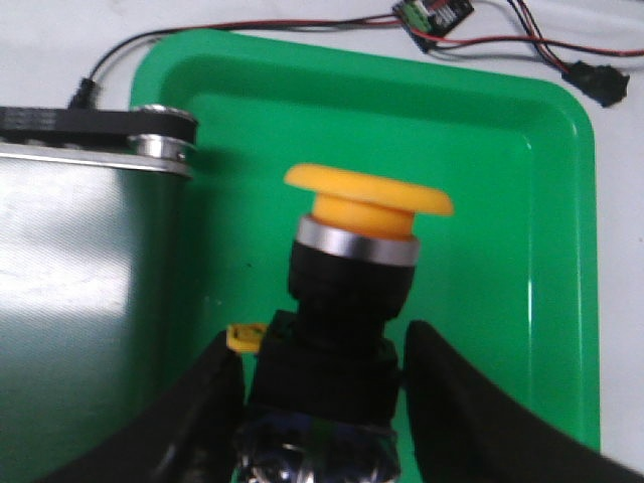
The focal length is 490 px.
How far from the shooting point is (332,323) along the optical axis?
0.10m

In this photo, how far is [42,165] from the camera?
0.616 ft

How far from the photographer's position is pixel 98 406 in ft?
0.61

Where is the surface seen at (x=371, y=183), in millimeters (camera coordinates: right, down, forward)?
(11, -9, 101)

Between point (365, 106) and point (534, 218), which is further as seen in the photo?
point (534, 218)

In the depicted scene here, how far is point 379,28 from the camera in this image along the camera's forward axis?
302 millimetres

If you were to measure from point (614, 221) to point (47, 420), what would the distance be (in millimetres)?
340

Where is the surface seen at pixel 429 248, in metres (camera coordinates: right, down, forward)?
(0.066, 0.011, 0.298)

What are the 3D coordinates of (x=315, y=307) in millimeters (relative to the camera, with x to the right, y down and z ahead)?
(-1, 16, 103)

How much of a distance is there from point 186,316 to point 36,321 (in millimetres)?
82

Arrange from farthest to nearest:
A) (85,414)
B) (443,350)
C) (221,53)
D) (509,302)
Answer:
1. (509,302)
2. (221,53)
3. (85,414)
4. (443,350)

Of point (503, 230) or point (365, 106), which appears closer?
point (365, 106)

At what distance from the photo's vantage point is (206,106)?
27.0 cm

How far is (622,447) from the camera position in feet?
1.02

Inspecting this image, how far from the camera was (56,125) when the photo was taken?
0.648 feet

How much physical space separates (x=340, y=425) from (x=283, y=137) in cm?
20.6

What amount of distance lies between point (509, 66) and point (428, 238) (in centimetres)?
13.0

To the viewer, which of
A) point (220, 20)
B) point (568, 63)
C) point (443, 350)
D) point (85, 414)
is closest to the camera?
point (443, 350)

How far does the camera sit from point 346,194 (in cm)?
10.2

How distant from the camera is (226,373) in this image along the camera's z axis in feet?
0.33

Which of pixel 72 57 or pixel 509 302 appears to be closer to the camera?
pixel 72 57

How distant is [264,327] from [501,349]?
0.23m

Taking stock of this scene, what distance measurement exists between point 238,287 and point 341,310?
0.17 m
